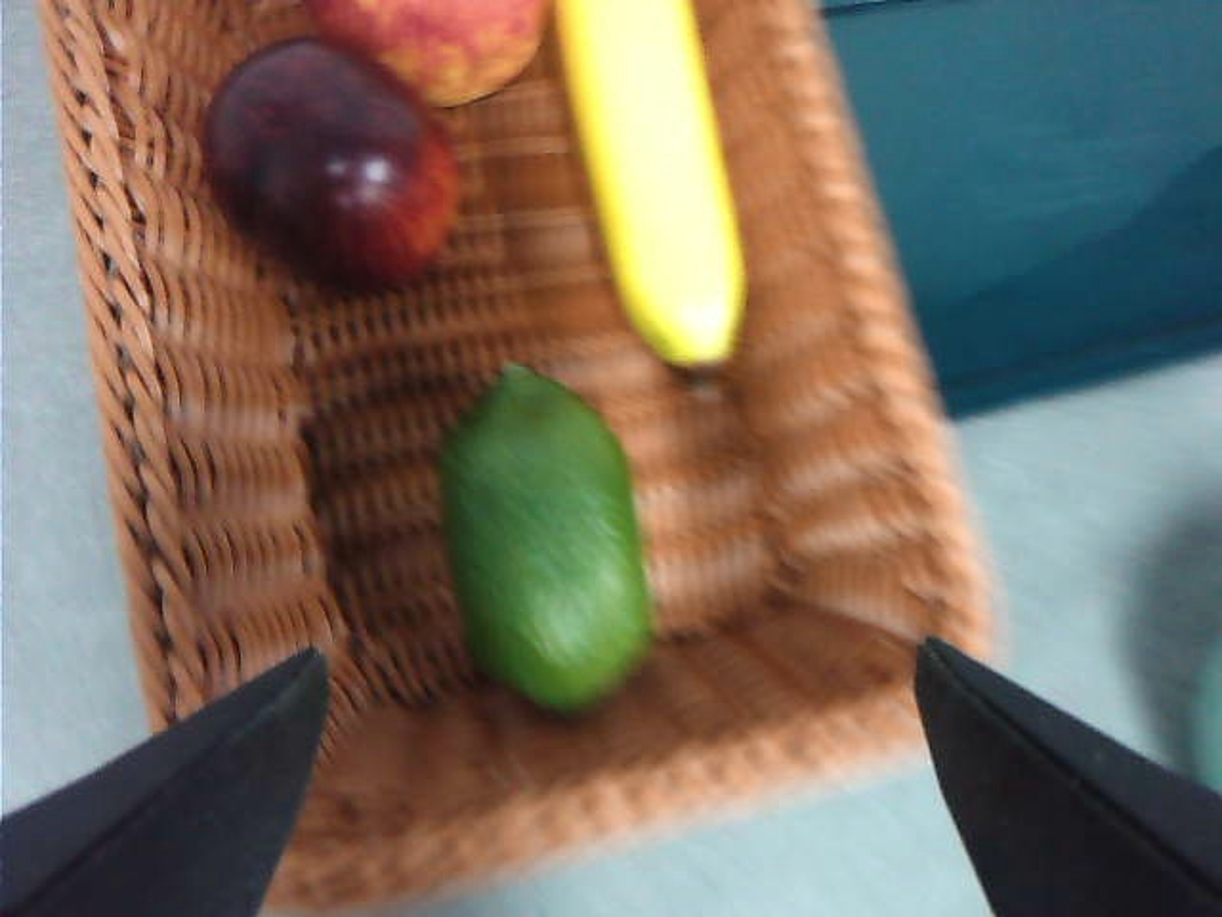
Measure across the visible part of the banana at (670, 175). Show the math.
Physical size ~ 4.2 cm
Edges: (592, 192), (726, 164)
Apparent size = sqrt((726 - 592)**2 + (192 - 164)**2) = 137 px
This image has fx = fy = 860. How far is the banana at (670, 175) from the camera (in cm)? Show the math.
Depth = focal length * physical size / apparent size = 860 * 4.2 / 137 = 26.4 cm
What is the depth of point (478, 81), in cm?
25.2
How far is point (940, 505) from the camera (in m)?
0.219
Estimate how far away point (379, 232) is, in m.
0.223
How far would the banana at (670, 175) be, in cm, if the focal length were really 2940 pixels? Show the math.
Depth = focal length * physical size / apparent size = 2940 * 4.2 / 137 = 90.1 cm
